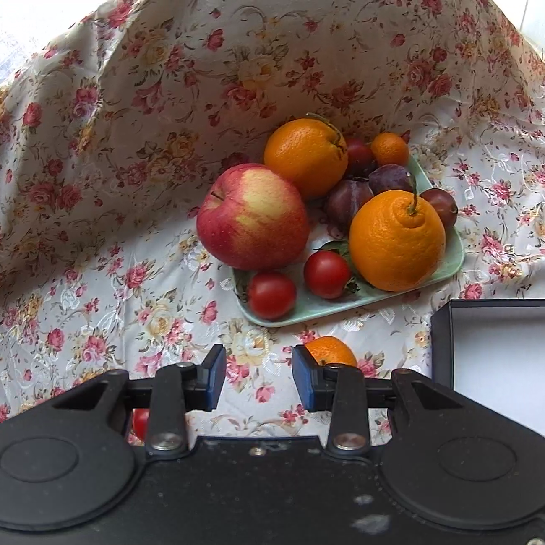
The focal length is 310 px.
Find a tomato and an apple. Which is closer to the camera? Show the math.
Tomato: pixel (270, 290), depth ~ 21.1 cm
Apple: pixel (251, 216), depth ~ 18.5 cm
Comparison: 18.5 < 21.1
Answer: apple
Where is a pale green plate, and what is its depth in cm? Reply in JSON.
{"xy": [310, 307], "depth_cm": 22.6}
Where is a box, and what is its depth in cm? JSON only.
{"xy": [515, 356], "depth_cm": 17.7}
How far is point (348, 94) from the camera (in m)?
0.230
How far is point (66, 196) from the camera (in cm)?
23.6
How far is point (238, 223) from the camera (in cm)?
18.7
